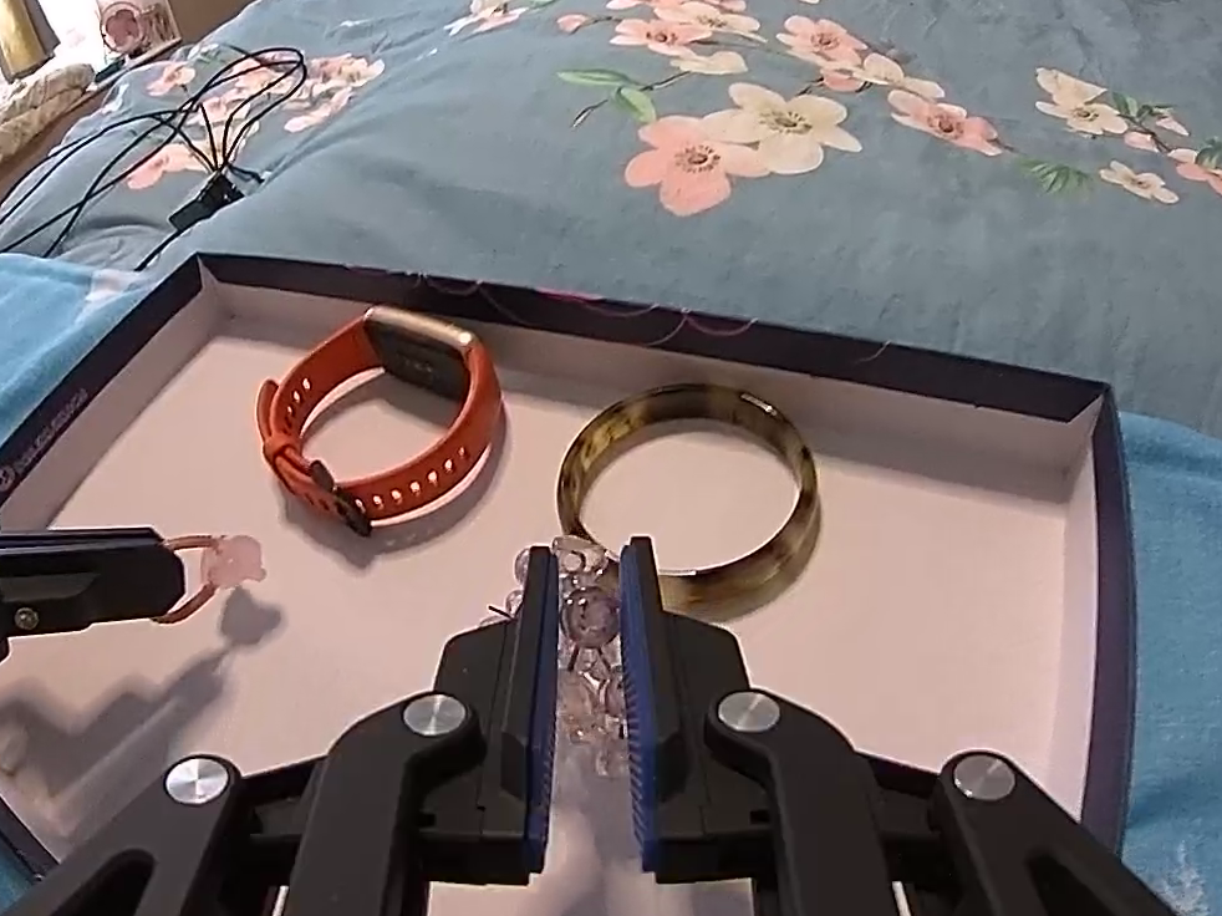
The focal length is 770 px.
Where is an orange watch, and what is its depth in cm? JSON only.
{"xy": [429, 354], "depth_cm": 20.8}
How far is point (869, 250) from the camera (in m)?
0.352
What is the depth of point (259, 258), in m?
0.250
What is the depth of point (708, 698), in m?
0.085
